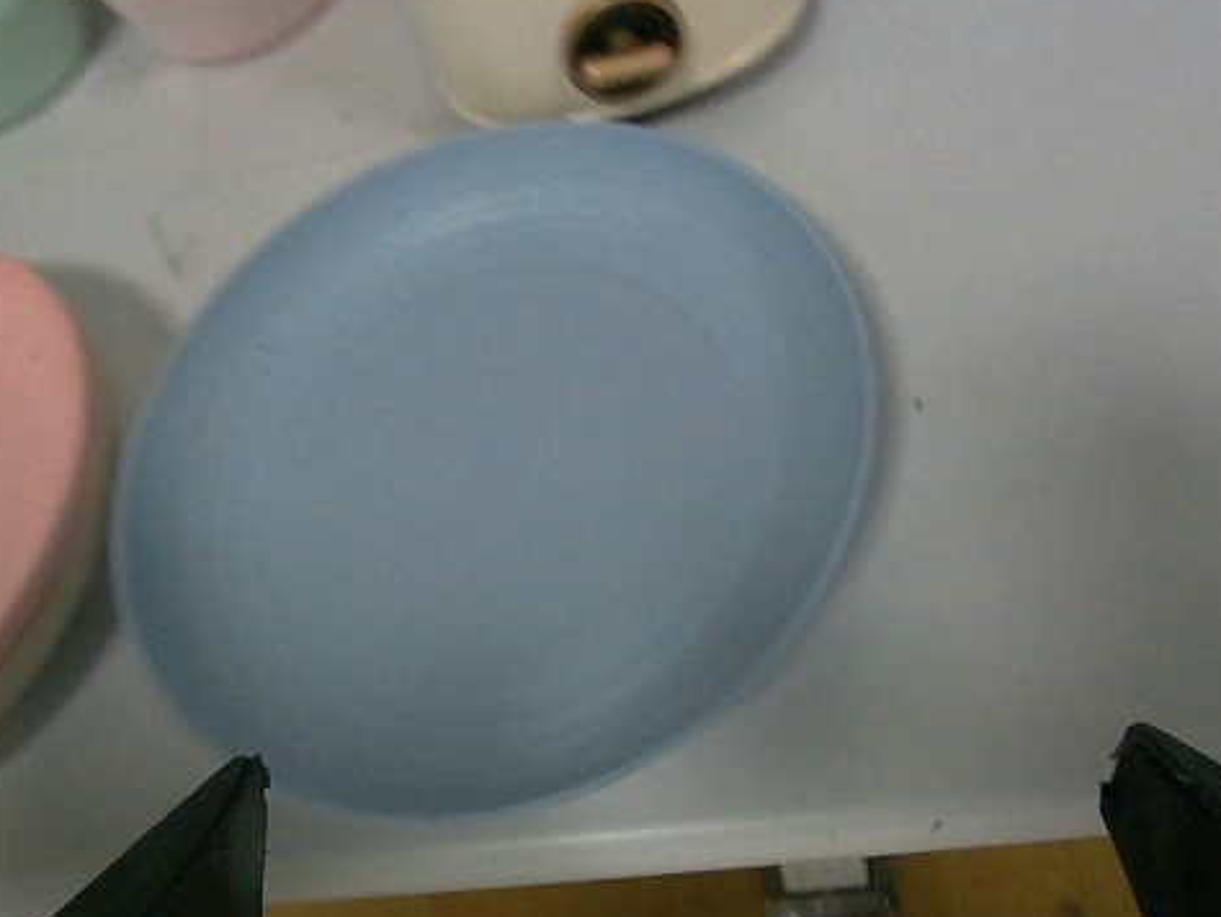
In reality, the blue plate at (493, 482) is 9 inches wide.
